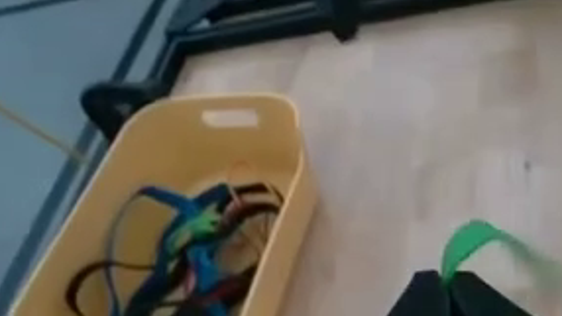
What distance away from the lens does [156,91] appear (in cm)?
60.1

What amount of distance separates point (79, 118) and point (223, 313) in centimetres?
200.2

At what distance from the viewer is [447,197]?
41.7cm

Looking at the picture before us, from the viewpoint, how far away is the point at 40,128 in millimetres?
2357

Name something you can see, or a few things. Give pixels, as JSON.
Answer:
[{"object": "green band", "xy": [478, 242]}]

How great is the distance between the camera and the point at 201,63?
25.27 inches

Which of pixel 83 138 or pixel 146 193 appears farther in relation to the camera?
pixel 83 138

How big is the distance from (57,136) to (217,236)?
1971mm

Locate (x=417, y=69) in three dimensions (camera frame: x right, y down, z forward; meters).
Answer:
(0.112, -0.072, 0.513)

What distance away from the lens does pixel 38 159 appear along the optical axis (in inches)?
87.80

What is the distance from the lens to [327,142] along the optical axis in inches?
19.66

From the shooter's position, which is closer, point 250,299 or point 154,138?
point 250,299

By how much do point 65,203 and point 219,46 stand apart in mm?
1508

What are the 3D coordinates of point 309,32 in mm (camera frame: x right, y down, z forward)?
(29, -117, 602)

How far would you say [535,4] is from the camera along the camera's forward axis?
508 millimetres

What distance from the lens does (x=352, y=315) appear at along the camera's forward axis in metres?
0.389

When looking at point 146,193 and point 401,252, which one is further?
point 146,193

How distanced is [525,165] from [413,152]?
0.273 feet
